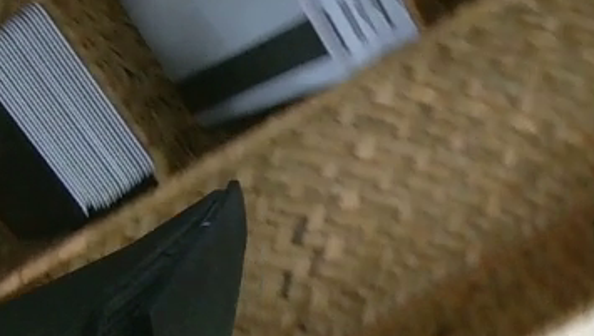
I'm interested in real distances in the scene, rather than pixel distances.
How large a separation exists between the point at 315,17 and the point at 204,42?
0.05 m

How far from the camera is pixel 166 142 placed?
226 mm

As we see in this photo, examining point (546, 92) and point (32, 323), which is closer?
point (32, 323)

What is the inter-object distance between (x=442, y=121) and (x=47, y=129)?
0.439ft

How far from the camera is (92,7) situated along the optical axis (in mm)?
235

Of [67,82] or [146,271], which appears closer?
[146,271]

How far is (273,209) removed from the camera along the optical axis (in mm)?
281

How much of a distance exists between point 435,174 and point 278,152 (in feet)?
0.20

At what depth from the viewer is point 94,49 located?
0.22 m

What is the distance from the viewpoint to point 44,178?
0.22m

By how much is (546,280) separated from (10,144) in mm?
177

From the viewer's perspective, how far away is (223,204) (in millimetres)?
137

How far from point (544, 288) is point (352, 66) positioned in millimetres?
112

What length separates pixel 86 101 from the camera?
210 mm

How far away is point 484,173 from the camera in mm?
272

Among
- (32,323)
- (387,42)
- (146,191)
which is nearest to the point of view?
(32,323)

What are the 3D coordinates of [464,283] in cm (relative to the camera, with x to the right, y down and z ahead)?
(6.5, 4.4, 27.6)

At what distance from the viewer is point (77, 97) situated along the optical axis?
0.21 m

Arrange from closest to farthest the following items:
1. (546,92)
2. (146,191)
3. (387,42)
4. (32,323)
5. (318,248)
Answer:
(32,323) → (387,42) → (146,191) → (546,92) → (318,248)

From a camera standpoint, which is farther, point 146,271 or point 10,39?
point 10,39

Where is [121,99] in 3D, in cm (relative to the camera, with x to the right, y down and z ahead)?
(-4.9, -2.0, 21.5)

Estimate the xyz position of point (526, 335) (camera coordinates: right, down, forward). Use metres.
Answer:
(0.076, 0.056, 0.235)
